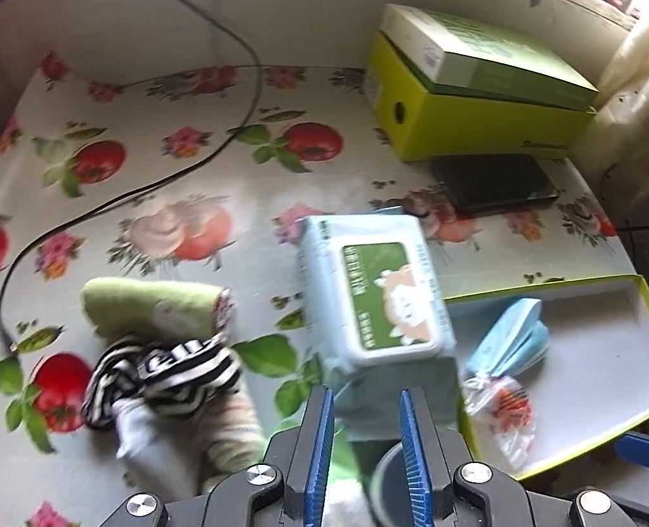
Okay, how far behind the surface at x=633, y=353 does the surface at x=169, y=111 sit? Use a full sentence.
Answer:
Taking the surface at x=633, y=353 as the reference, the surface at x=169, y=111 is farther away by 0.111 meters.
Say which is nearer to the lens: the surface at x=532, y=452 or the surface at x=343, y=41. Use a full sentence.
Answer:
Of the surface at x=532, y=452 and the surface at x=343, y=41, nearest the camera position is the surface at x=532, y=452.
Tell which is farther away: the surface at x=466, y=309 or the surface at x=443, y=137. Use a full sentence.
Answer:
Of the surface at x=466, y=309 and the surface at x=443, y=137, the more remote from the camera is the surface at x=443, y=137.
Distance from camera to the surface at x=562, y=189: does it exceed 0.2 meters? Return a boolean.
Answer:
True
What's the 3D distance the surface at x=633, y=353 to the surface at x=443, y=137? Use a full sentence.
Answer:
In the real scene, the surface at x=633, y=353 and the surface at x=443, y=137 are separated by 0.322 meters, point to point.
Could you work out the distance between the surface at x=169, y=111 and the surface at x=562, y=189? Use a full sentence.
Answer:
The estimated distance from the surface at x=562, y=189 to the surface at x=169, y=111 is 0.511 meters.
